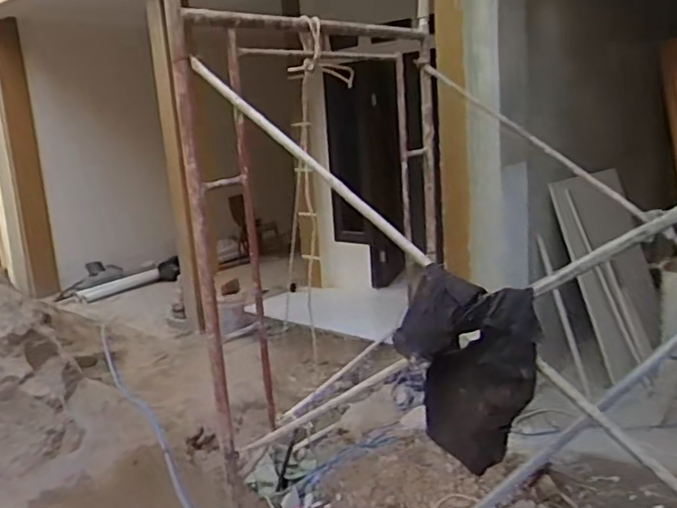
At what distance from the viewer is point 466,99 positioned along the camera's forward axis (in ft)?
8.960

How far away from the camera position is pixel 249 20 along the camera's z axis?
1.943 m

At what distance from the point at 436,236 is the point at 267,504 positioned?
142.7 cm

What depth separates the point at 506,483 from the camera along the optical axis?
2372 mm

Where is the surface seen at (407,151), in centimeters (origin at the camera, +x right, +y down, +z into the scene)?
(30.9, -45.5, 273.6)

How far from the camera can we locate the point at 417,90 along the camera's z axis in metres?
2.781

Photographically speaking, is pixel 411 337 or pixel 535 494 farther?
pixel 535 494

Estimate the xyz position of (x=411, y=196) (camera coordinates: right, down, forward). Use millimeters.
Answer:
(317, -250, 2653)

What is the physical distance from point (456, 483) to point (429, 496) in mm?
119

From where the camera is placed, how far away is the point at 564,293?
2.713 meters

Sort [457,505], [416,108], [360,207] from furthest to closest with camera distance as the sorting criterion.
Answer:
[416,108]
[457,505]
[360,207]

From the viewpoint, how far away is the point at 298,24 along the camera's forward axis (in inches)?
85.17

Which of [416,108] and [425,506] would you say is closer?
[425,506]

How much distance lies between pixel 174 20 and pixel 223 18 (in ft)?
0.804

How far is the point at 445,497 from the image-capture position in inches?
91.59

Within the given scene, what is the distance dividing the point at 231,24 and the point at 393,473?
1.784 m

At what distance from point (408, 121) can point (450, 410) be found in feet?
5.555

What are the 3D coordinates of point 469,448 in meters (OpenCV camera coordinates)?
(0.281, 0.419, 1.321)

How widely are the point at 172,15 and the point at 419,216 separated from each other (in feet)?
4.795

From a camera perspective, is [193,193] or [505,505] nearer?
[193,193]

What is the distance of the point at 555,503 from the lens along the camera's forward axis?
98.24 inches

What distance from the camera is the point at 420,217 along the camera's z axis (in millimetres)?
2799

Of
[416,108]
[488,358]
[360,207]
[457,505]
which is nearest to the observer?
[488,358]
